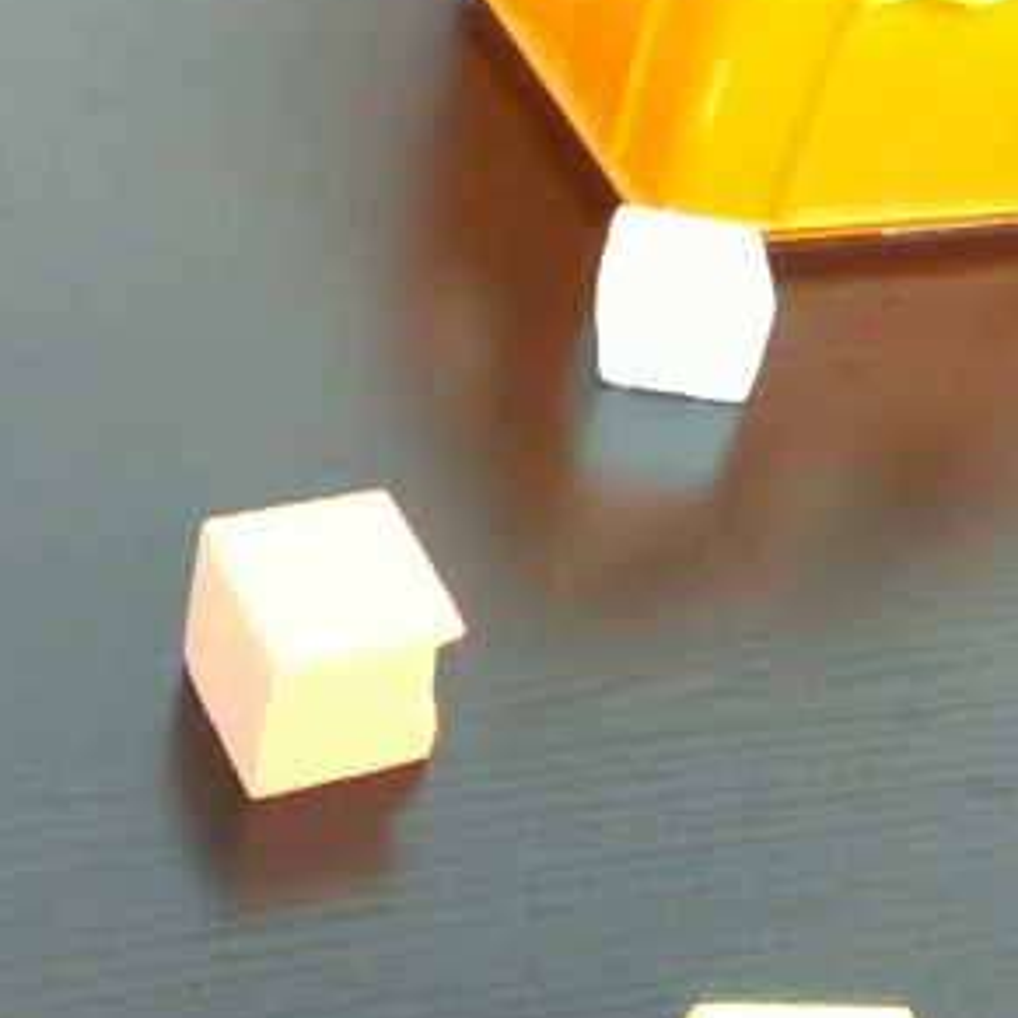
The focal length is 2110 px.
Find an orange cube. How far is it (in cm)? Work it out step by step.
Pixel: (323, 613)
Opposite edges: (292, 504), (354, 774)
Apparent size = √((354 − 292)² + (774 − 504)²) = 277 px
Real size ≈ 5.2 cm
Distance from the camera = focal length × real size / apparent size = 2110 × 5.2 / 277 = 39.6 cm
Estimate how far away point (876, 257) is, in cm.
57.1
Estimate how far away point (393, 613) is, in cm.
38.0
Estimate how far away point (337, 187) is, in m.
0.547
